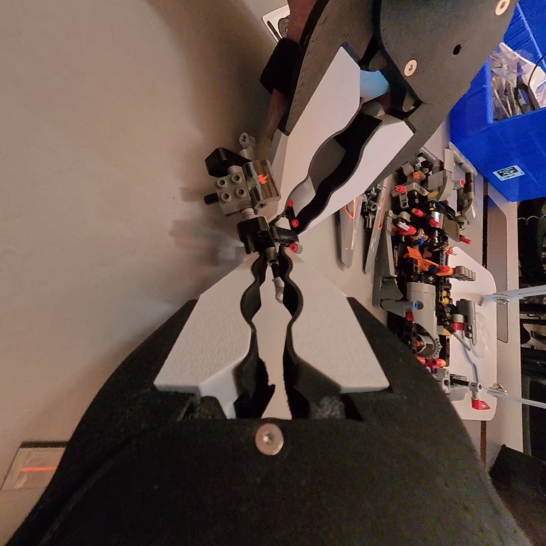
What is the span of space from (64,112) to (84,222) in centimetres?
5.8

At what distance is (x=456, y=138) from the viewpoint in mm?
363

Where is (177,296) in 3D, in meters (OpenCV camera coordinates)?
(-0.058, 0.015, 0.144)

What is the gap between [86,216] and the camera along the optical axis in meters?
0.124

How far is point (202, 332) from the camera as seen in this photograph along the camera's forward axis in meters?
0.078

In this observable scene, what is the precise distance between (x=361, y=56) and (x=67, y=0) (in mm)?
161

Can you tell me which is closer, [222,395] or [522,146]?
[222,395]

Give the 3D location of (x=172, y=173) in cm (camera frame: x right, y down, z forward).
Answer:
(-6.3, -6.2, 15.0)

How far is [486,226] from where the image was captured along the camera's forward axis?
0.423 meters

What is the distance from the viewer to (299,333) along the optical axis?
79 millimetres

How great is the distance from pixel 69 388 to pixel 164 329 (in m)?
0.079

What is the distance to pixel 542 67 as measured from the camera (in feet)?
1.392

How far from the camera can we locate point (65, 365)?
4.47 inches

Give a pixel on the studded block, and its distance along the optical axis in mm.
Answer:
(234, 190), 126 mm

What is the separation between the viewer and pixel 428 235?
253 millimetres

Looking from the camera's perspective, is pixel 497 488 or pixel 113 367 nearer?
pixel 113 367

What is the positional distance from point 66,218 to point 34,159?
30 millimetres

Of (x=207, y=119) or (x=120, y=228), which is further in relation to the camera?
(x=207, y=119)
